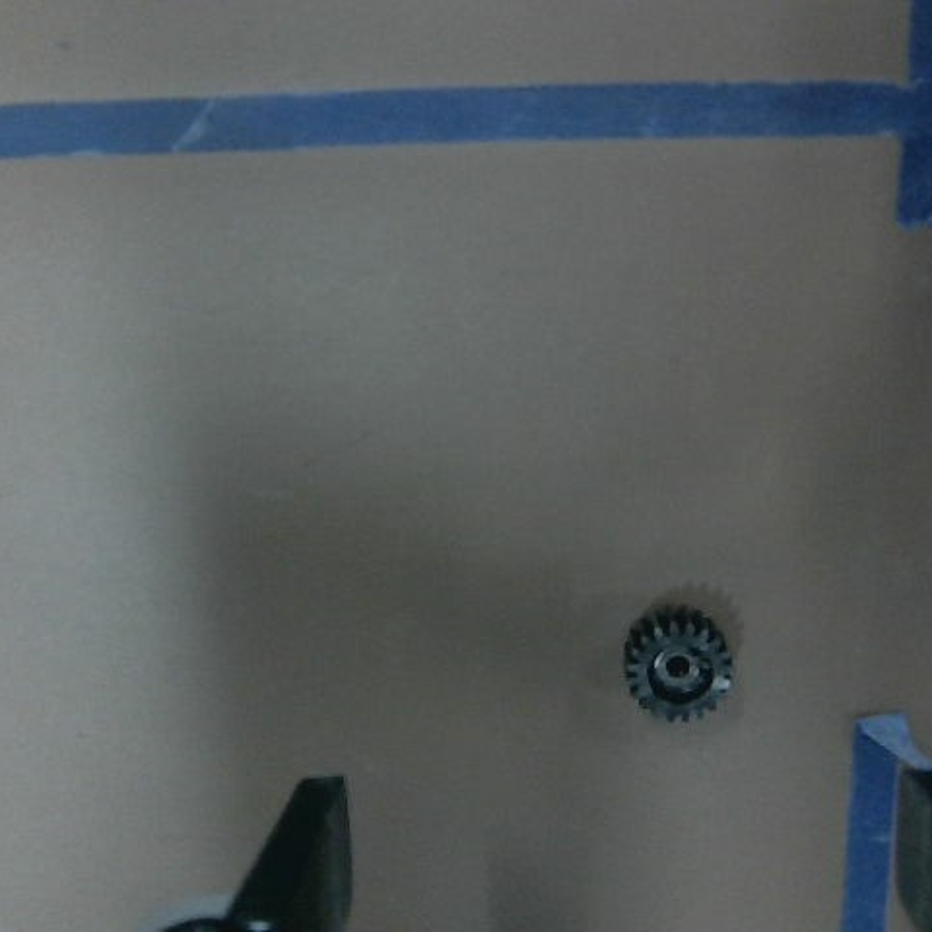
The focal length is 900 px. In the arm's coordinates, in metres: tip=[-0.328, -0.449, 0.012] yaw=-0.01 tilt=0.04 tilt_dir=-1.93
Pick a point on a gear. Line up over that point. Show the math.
Gear: at (678, 659)
Where the gripper would land: (607, 710)
Offset right in the image ~ 0.015 m
Offset up in the image ~ 0.012 m
Image right, in the arm's axes = (cos(yaw), sin(yaw)) = (cos(-0.01), sin(-0.01)) = (1.000, -0.010)
Image up, in the arm's axes = (-sin(yaw), cos(yaw)) = (0.010, 1.000)
Move = offset right * image right + offset up * image up = 0.015 * (1.000, -0.010) + 0.012 * (0.010, 1.000) = (0.015, 0.012) m
Goal = tip + move = (-0.328, -0.449) + (0.015, 0.012) = (-0.313, -0.437) m
Length of the move = sqrt(0.015**2 + 0.012**2) = 0.019 m
Already lined up (within 0.02 m)? 0.019 < 0.02, so yes
